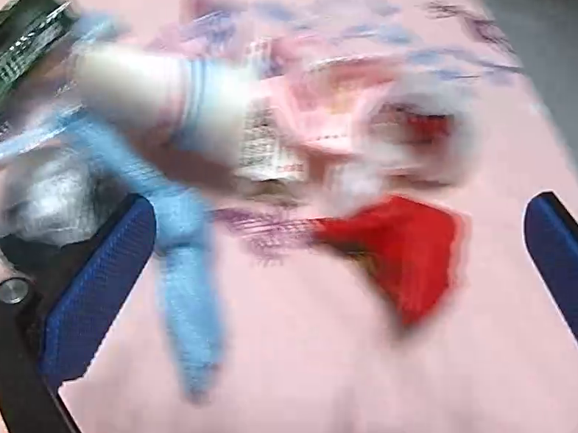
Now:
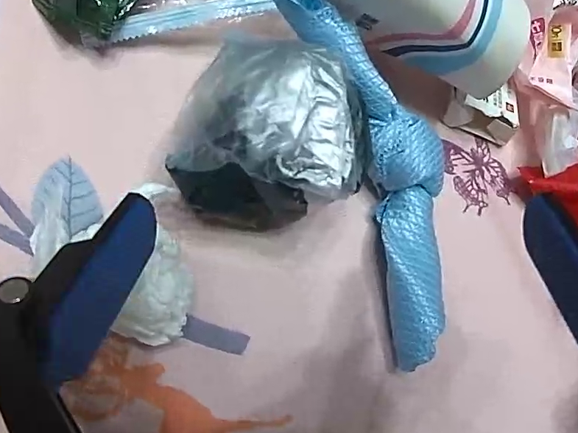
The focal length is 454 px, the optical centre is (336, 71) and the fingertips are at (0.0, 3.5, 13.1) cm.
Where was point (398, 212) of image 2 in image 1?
[169, 267]
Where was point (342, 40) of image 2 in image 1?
[95, 141]
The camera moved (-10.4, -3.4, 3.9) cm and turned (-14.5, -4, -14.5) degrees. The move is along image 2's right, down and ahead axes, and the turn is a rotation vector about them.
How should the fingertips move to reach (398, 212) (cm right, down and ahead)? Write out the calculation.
Match in image 1: (169, 267)
Lens distortion: too large to triangulate
Estimated depth ≈ 17.5 cm
Right of the camera ≈ 2.5 cm
Down from the camera ≈ 5.7 cm
From the fingertips = (right, down, depth) − fingertips = (2.5, 5.7, 17.5) − (0.0, 3.5, 13.1) = (2.5, 2.2, 4.4) cm
Is that point where the fingertips would close? no
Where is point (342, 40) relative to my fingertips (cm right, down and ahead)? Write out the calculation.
Match in image 1: (95, 141)
Lens distortion: too large to triangulate
Estimated depth ≈ 16.8 cm
Right of the camera = (x − centre x) × depth / focal length = (342 − 336) × 16.8 / 454 = 0.2 cm
Down from the camera = (y − centre y) × depth / focal length = (40 − 71) × 16.8 / 454 = -1.1 cm
From the fingertips = (right, down, depth) − fingertips = (0.2, -1.1, 16.8) − (0.0, 3.5, 13.1) = (0.2, -4.6, 3.7) cm
Is that point where the fingertips would close? no
